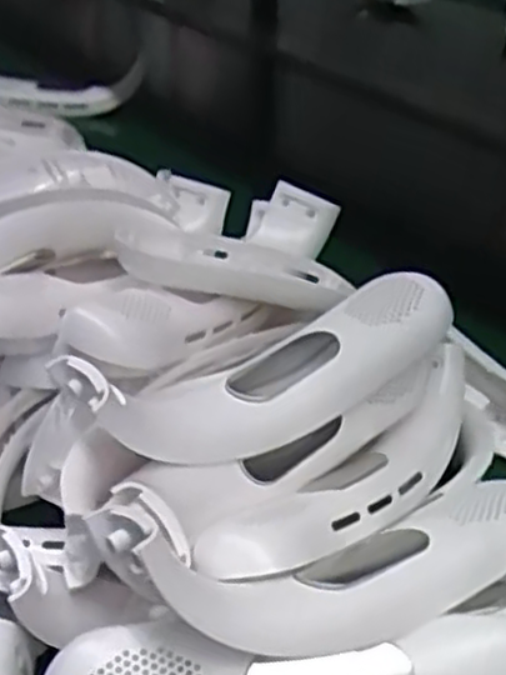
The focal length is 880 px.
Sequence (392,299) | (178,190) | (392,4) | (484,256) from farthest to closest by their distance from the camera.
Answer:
1. (484,256)
2. (392,4)
3. (178,190)
4. (392,299)

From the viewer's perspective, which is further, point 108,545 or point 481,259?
point 481,259

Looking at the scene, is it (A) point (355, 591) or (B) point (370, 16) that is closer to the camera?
(A) point (355, 591)

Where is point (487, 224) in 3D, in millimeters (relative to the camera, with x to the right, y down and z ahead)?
(562, -267, 2141)

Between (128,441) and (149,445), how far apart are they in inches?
0.44

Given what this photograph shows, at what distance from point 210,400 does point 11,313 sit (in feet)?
0.356

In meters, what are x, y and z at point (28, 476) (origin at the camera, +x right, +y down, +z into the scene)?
(-0.110, 0.068, 0.428)

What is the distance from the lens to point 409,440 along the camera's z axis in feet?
1.419

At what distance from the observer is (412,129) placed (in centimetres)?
185.0

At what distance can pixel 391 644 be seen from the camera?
0.309m

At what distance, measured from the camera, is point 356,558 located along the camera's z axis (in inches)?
13.26

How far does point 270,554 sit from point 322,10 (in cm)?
155.1

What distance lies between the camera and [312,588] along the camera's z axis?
0.314 metres

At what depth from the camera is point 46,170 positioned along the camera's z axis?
50.3 centimetres

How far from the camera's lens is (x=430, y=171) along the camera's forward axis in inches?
78.73

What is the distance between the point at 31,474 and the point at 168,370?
0.085 meters

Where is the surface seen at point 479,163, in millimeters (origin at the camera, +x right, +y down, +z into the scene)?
(477, -364, 1899)

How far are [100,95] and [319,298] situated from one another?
0.627 m

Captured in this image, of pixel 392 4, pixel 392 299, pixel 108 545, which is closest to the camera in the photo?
pixel 108 545

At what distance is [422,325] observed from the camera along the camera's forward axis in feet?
1.408

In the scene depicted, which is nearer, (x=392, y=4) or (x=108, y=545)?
(x=108, y=545)

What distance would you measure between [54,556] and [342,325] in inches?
6.73

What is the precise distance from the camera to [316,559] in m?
0.330
